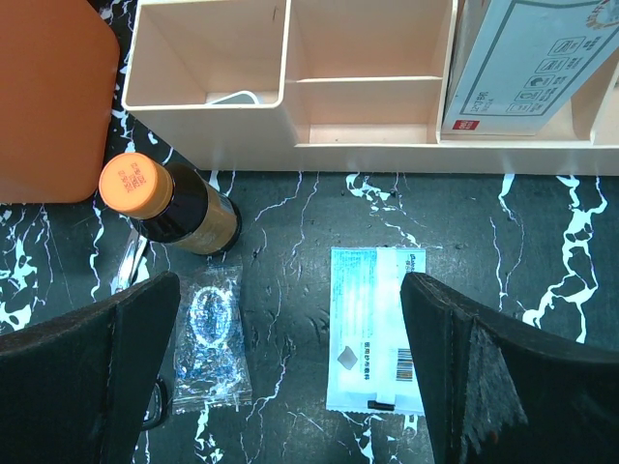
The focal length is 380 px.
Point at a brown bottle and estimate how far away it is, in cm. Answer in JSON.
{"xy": [172, 207], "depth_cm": 18.8}
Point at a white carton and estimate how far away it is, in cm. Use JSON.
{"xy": [525, 53], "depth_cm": 14.8}
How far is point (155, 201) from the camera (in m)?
0.175
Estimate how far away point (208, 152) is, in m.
0.241
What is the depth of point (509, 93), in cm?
17.6
